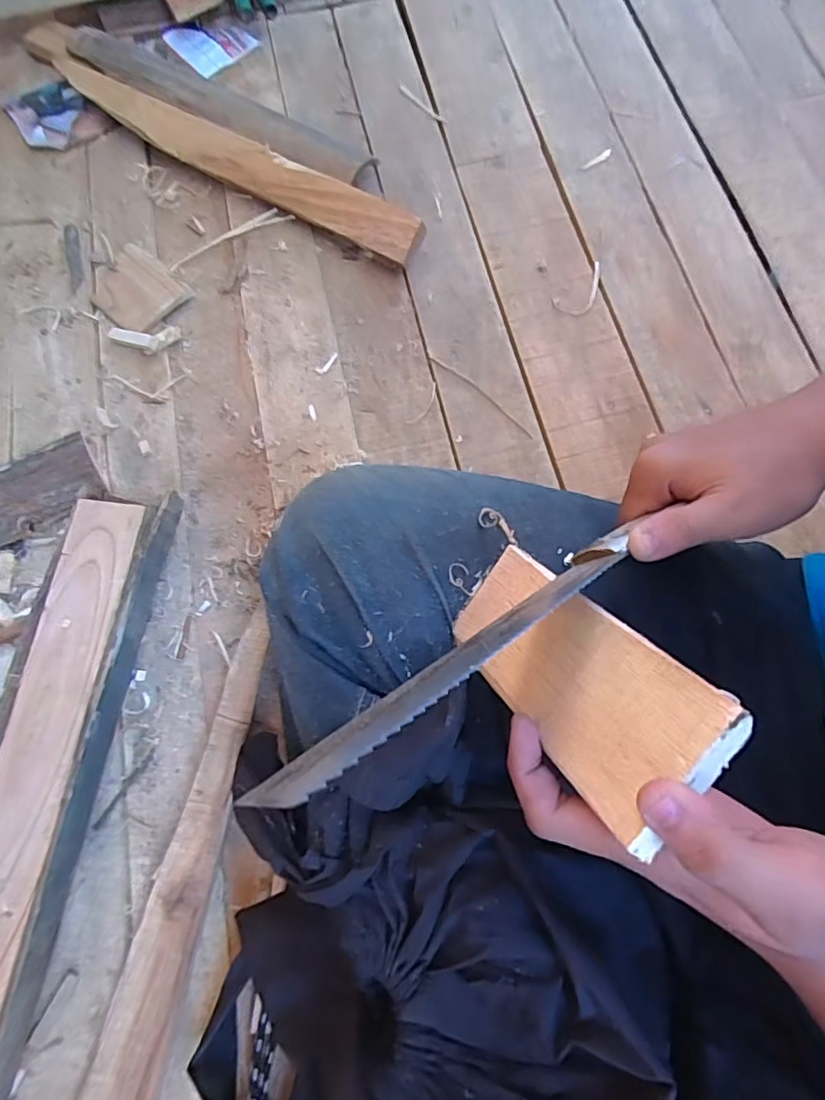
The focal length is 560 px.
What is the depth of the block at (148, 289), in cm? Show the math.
Edge pixels: (101, 267), (158, 325)
Real size ≈ 9.0 cm
Size in pixels = sqrt((158 - 101)^2 + (325 - 267)^2) = 81 px
Distance = focal length * real size / size in pixels = 560 * 9.0 / 81 = 62.2 cm
